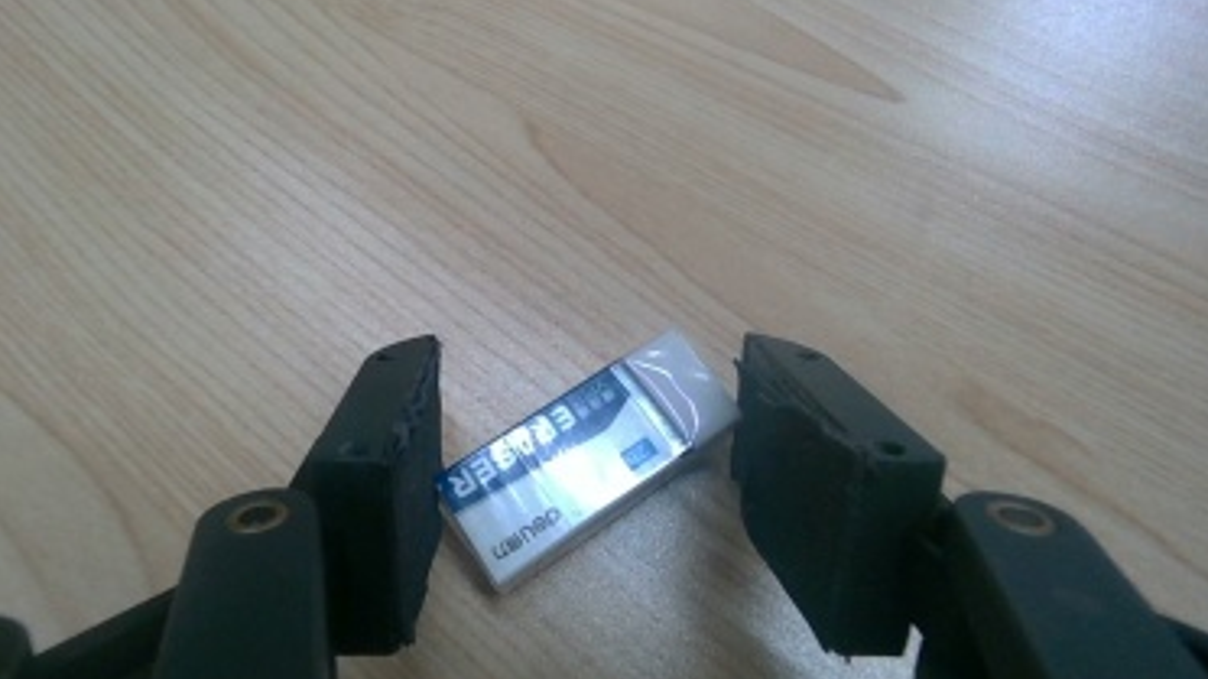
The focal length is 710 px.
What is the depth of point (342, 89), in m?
0.14
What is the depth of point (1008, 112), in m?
0.14
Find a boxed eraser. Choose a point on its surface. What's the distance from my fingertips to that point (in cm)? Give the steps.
Where the fingertips would meet: at (584, 391), depth ~ 11.2 cm
Boxed eraser: at (573, 462), depth ~ 8.9 cm
Ahead = object depth - fingertip depth = 8.9 - 11.2 = -2.3 cm
Right of the fingertips ~ -0.3 cm
Down from the fingertips ~ 0.8 cm
Straight-line distance = sqrt(ahead**2 + right**2 + down**2) = sqrt((-2.3)**2 + (-0.3)**2 + 0.8**2) = 2.5 cm
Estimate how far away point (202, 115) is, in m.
0.14
